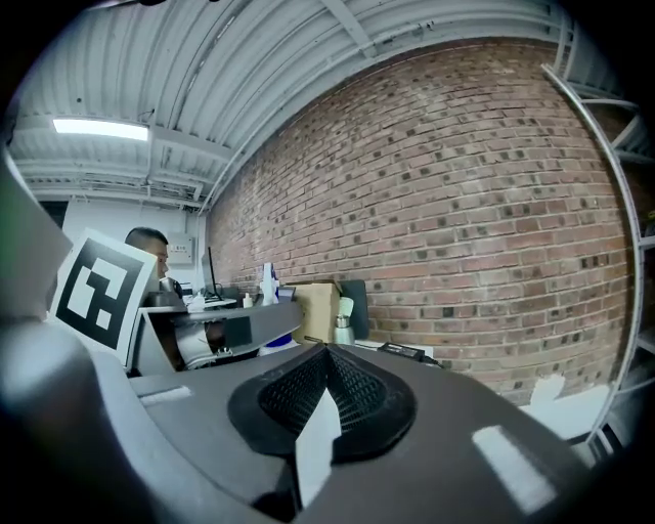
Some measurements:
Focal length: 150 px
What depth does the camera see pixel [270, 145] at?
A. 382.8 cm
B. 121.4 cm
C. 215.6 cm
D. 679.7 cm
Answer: B.
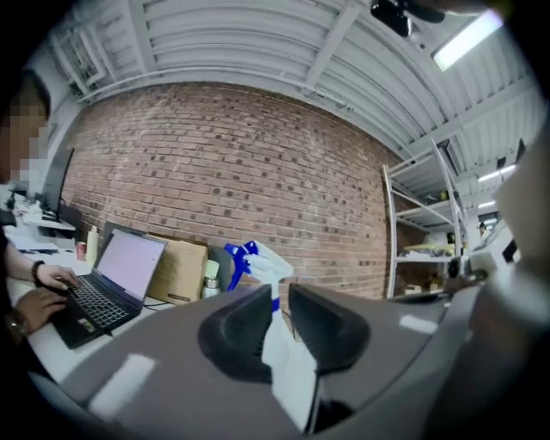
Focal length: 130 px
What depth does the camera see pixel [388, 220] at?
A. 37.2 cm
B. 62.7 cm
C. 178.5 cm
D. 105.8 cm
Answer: D.
